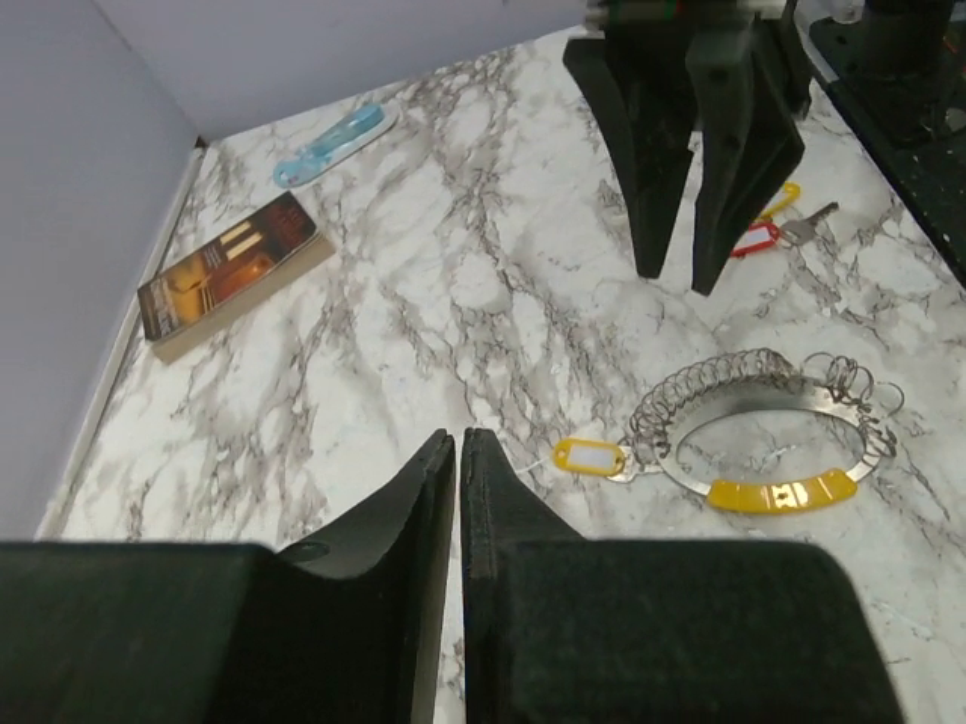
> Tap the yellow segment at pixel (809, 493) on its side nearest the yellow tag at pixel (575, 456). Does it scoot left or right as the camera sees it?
Right
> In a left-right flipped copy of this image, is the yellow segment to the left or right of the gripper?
Left
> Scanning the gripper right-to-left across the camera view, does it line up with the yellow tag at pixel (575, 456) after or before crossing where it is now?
Before
